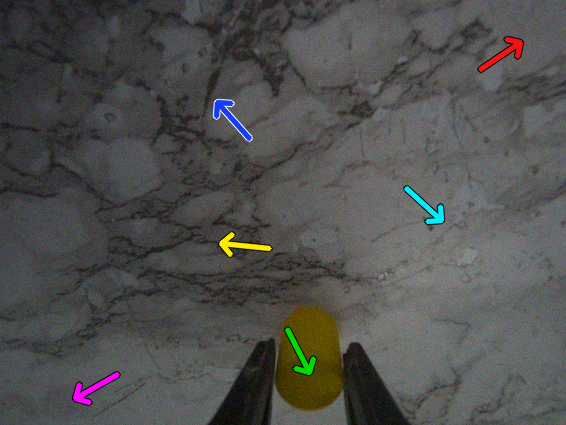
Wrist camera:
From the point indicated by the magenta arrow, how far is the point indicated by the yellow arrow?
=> 0.120 meters or so.
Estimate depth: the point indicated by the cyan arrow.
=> Estimated at 0.088 meters.
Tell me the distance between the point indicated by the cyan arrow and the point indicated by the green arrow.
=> ~0.072 meters
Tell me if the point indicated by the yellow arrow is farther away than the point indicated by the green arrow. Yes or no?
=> yes
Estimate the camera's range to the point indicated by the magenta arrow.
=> Roughly 0.136 meters.
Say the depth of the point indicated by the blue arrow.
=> About 0.089 meters from the camera.
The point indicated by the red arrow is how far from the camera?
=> Roughly 0.071 meters from the viewpoint.
